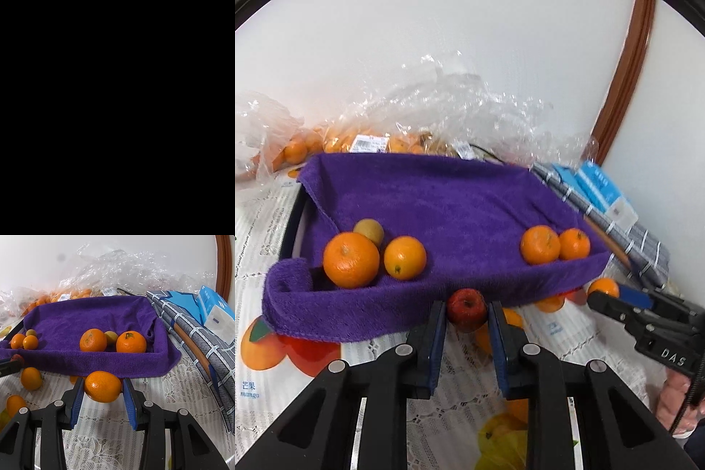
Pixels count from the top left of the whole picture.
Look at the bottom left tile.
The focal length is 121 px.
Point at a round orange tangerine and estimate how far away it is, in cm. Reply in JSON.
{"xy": [102, 386], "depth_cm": 10.4}
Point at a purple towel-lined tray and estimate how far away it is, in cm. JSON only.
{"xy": [101, 362], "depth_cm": 14.3}
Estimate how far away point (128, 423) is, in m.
0.11
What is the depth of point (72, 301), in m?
0.31
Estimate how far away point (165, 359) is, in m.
0.13
